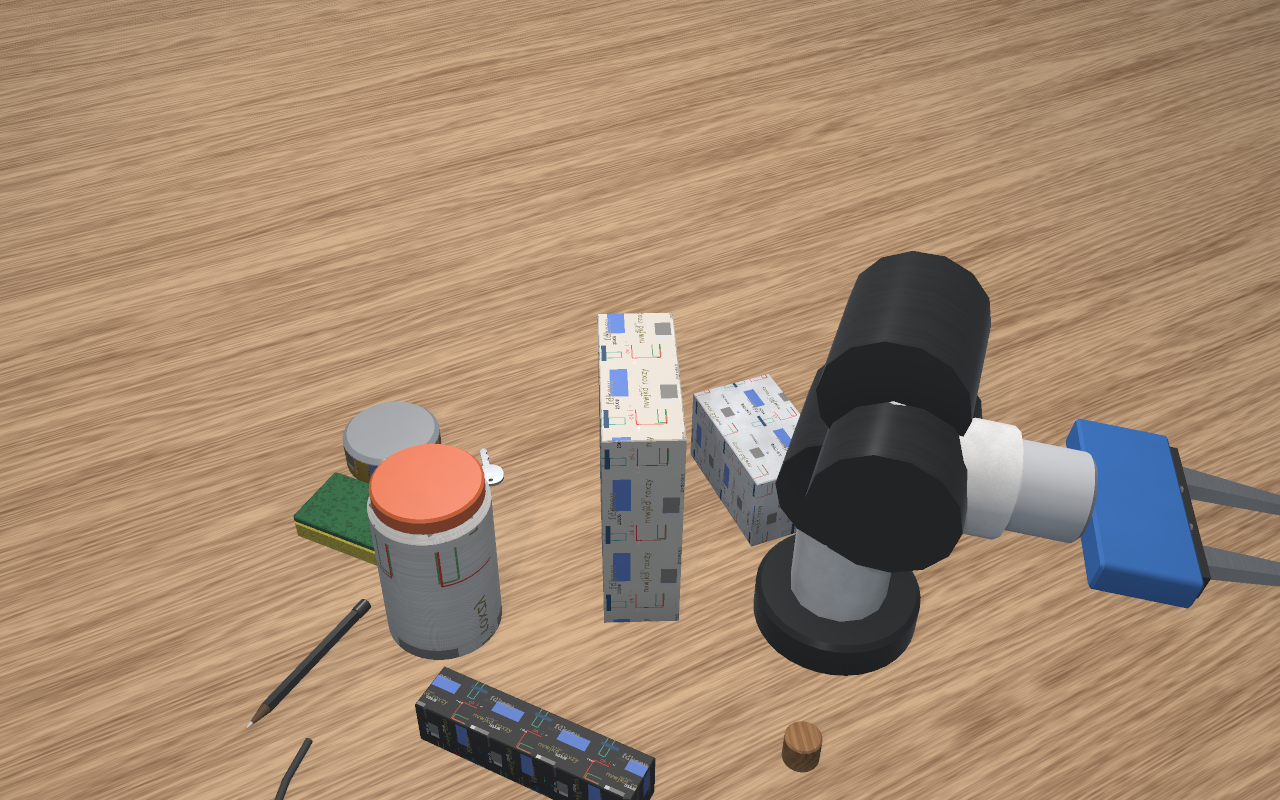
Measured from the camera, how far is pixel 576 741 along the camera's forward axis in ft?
2.781

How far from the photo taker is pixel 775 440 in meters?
1.039

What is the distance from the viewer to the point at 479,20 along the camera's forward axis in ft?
6.123

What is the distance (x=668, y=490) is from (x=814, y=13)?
1.226 m

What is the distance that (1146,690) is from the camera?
93.6cm

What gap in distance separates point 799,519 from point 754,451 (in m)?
0.170

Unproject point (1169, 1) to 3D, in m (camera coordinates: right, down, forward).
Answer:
(0.827, -0.622, 1.945)

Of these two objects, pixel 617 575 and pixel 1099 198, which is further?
pixel 1099 198

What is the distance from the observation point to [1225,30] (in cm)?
186.3

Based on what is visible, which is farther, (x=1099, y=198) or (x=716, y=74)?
(x=716, y=74)

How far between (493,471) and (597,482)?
9.3 centimetres

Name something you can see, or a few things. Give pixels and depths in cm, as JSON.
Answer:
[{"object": "box", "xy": [745, 451], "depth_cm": 102.8}, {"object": "cylinder", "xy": [802, 746], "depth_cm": 86.6}]

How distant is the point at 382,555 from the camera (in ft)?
2.919

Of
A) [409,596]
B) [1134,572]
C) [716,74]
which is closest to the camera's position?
[1134,572]

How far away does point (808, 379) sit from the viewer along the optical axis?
1217 mm

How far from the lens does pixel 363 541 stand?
3.322 feet

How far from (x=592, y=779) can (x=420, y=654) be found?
0.188 meters

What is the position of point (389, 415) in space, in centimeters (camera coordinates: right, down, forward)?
(-22.5, 1.4, 111.7)
